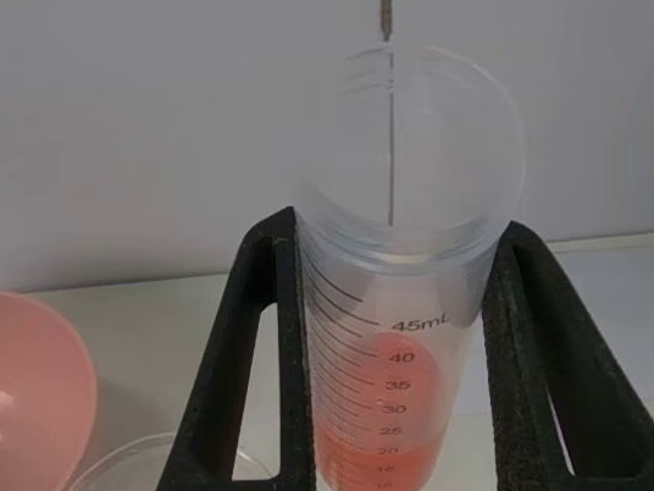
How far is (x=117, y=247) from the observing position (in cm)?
45.5

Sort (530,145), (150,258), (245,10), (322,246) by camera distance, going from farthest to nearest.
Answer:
(150,258) > (530,145) > (245,10) > (322,246)

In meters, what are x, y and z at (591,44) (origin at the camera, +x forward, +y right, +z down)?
(0.384, 0.128, -0.097)

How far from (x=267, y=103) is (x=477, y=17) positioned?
0.108m

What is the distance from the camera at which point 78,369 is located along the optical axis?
0.356 meters

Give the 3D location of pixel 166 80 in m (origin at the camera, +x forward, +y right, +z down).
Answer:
(0.377, -0.077, -0.079)

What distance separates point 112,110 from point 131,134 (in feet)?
0.055

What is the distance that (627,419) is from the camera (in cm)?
8.4

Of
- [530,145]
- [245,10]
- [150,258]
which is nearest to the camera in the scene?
[245,10]

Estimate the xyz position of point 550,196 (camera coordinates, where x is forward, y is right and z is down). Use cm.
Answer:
(45.3, 12.9, -2.8)

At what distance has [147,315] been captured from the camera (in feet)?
1.505

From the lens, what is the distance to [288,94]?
38.9 cm

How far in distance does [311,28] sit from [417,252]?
0.281 m

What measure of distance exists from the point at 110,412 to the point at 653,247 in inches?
12.79

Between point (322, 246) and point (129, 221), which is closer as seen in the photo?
point (322, 246)

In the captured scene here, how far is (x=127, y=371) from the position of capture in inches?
17.00

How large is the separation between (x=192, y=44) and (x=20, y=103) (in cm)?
9.0

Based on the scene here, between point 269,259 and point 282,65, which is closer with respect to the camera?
point 269,259

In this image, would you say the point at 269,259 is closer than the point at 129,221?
Yes

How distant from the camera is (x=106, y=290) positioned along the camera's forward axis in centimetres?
47.4

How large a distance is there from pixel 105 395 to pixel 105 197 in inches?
4.20

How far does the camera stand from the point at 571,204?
18.09 inches

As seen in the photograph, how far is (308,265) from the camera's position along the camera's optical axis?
11.7cm
